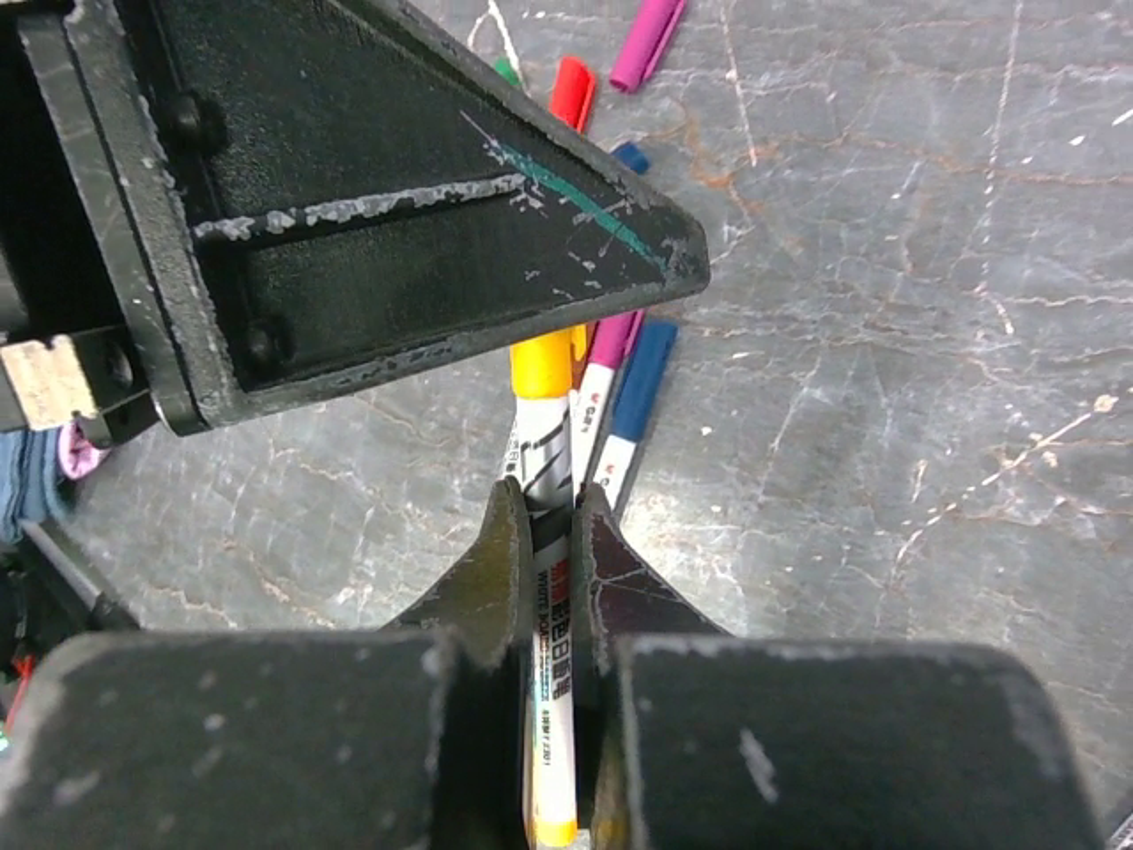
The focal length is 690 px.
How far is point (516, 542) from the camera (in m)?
0.107
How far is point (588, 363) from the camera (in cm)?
24.2
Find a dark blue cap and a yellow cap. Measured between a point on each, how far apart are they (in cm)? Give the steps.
Dark blue cap: pixel (659, 335), depth ≈ 23.2 cm
Yellow cap: pixel (540, 362), depth ≈ 12.4 cm
Gap in the image plane ≈ 4.0 cm
Depth gap = 23.2 − 12.4 = 10.8 cm
Distance = √(gap in the image plane² + depth gap²) = √(4.0² + 10.8²) = 11.5 cm
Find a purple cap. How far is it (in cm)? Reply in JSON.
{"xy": [634, 54], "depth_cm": 24.8}
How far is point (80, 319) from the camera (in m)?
0.080
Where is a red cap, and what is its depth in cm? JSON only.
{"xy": [576, 84], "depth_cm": 25.6}
